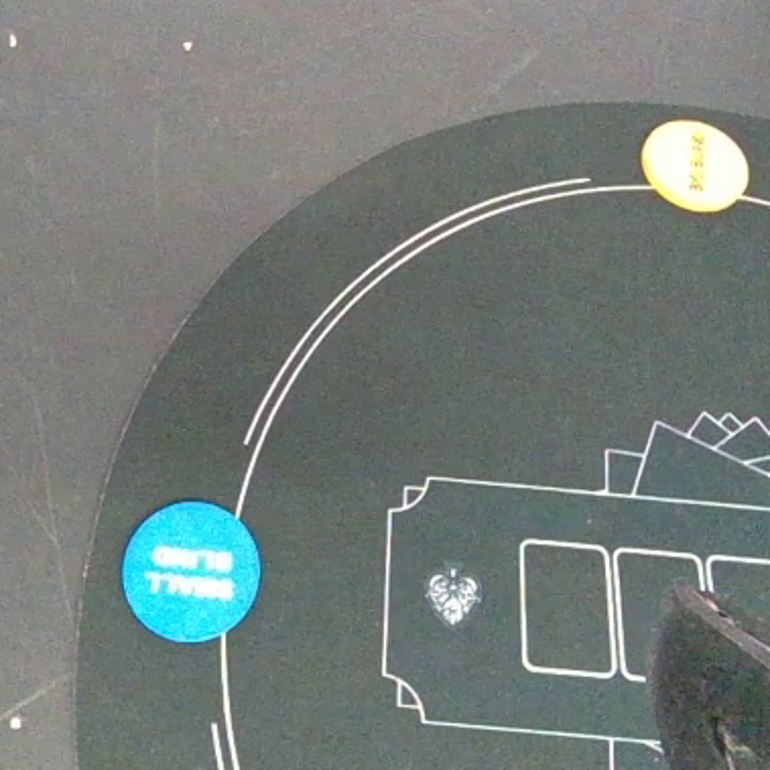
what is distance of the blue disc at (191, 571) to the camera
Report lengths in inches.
11.2 in
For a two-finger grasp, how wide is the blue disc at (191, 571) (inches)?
1.9 in
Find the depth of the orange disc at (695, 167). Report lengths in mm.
369 mm
